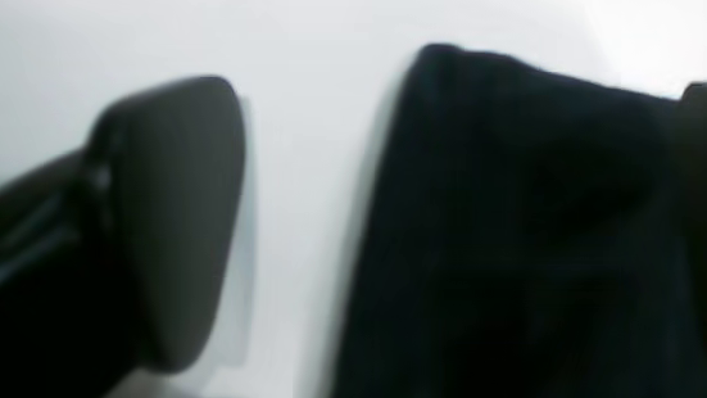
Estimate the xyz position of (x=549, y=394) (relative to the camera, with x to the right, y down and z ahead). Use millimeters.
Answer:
(37, 36, 129)

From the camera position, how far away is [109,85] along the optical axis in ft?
0.434

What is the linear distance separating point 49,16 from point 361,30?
0.055m

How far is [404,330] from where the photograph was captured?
5.11 inches

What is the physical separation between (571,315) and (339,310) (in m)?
0.043

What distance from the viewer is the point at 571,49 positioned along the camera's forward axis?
5.17 inches

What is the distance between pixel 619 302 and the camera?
0.126 meters

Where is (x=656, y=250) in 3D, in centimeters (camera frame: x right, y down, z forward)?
(5.6, 1.0, 12.4)

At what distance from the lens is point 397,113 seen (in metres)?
0.131

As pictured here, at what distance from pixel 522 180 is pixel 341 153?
0.034m

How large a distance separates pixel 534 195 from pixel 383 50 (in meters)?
0.040

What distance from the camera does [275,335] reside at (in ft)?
0.442

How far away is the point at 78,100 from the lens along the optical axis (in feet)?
0.434

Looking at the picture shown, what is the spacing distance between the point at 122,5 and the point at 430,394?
8.9 centimetres

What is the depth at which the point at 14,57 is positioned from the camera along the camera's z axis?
132 millimetres

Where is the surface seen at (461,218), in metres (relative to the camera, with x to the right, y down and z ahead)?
(0.020, 0.004, 0.129)

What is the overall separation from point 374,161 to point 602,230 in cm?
4.5

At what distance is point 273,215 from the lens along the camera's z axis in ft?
0.439
